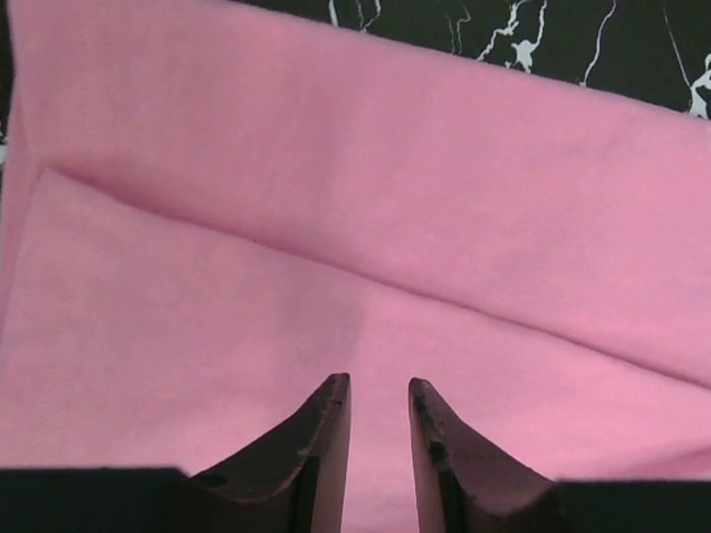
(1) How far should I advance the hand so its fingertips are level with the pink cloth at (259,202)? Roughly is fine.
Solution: 6 centimetres or so.
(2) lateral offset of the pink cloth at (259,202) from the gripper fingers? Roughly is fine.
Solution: Maybe 4 centimetres left.
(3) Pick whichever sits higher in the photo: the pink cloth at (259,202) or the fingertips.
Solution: The pink cloth at (259,202) is higher in the photo.
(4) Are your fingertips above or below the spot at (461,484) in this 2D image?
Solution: In the 2D image, the fingertips are above the spot at (461,484).
